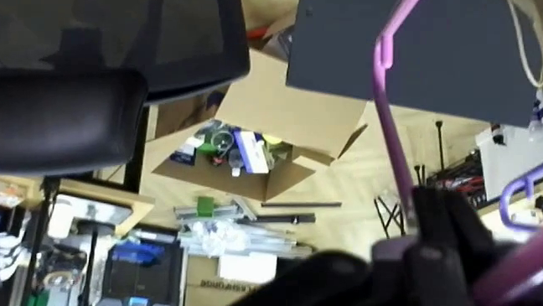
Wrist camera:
What is the Euclidean distance between the surface at (421, 176) and the surface at (219, 299), in meters? Answer in JSON.
Answer:
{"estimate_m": 1.95}
Give the 3D distance separating the surface at (3, 146) and the surface at (436, 136). I need it in meters. Answer in JSON.
Answer:
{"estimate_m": 2.62}
So how far away from us is the surface at (421, 176) in this picture, in meters? Answer in JSON.
Answer:
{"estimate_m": 3.57}
Say whether the surface at (83, 199) sits closer to the lens than the surface at (3, 146) does. Answer in JSON.
Answer:
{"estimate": false}
Checking: how far is the surface at (436, 136) from my camera right now, in meters? Answer in JSON.
Answer:
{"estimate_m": 3.16}
Is it the case that the surface at (82, 100) lies farther from the camera than the surface at (219, 299)? Answer in JSON.
Answer:
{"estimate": false}
In this image, is the surface at (182, 286) over 2 meters away from the camera? Answer in JSON.
Answer:
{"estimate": true}
Estimate the real-world distance between the surface at (83, 199) and the surface at (182, 286). I need it in meters. Answer in JSON.
Answer:
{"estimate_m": 2.83}
